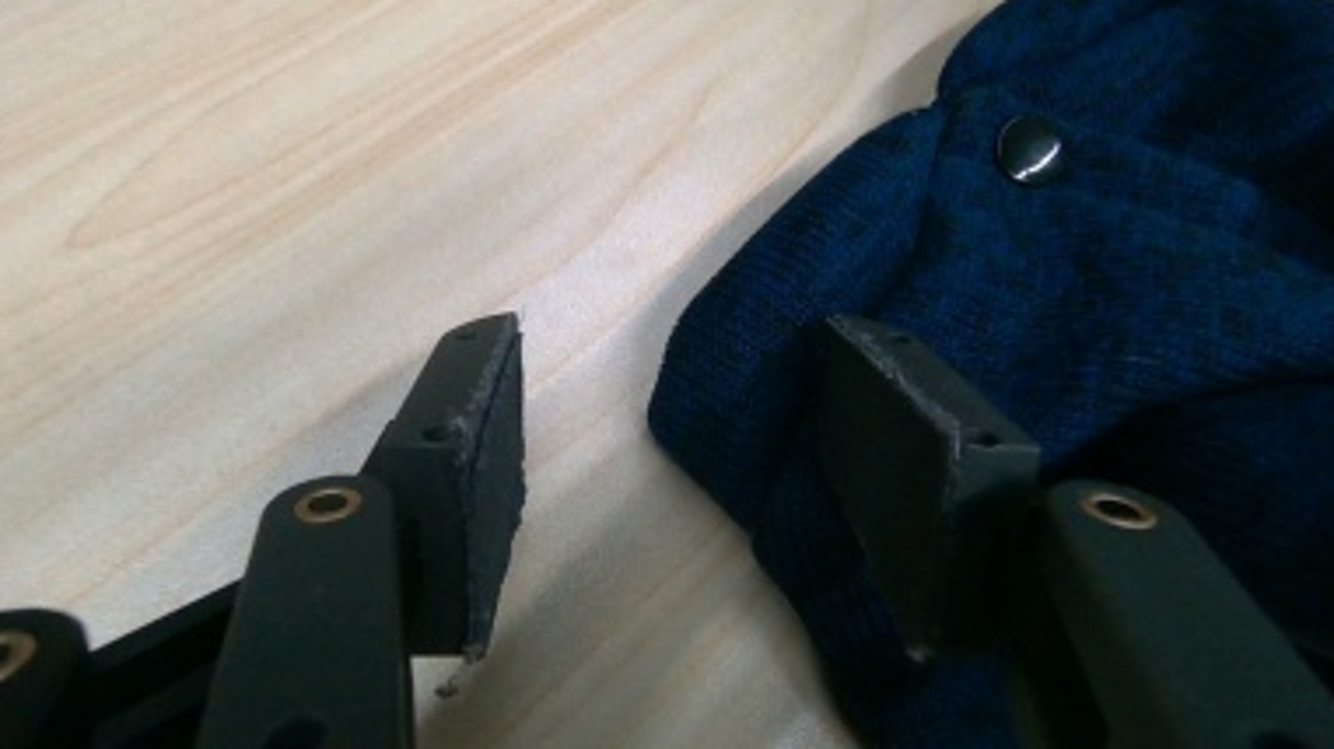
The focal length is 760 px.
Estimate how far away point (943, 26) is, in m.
0.173
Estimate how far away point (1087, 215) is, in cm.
12.0
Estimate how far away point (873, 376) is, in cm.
8.1
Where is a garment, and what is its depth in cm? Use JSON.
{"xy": [1122, 292], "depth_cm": 10.8}
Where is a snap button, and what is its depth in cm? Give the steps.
Position in the image: (1031, 145)
Edge pixels: (999, 150), (1062, 150)
Span in pixels = 1062 - 999 = 63 px
Real span ≈ 1.0 cm
Distance = focal length · real span / span in pixels = 760 · 1.0 / 63 = 12.1 cm
